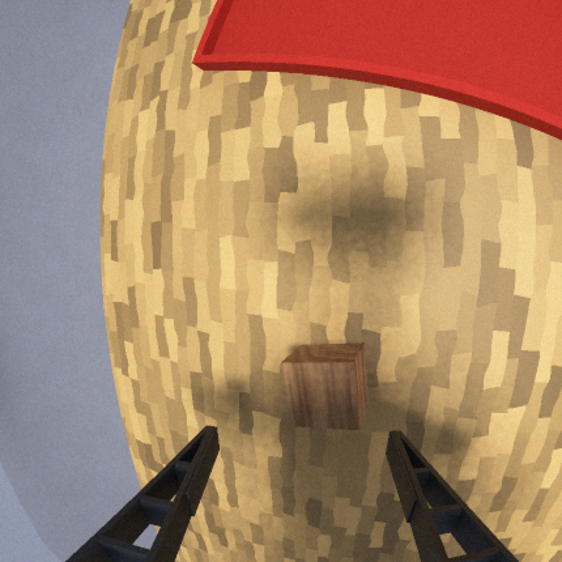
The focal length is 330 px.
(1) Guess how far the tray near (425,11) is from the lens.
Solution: ~10.6 cm
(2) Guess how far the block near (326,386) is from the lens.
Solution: ~12.5 cm
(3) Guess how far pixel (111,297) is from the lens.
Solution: ~20.6 cm
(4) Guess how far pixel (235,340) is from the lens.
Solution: ~16.9 cm
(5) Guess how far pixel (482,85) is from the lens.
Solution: ~10.4 cm
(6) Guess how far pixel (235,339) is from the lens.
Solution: ~16.9 cm
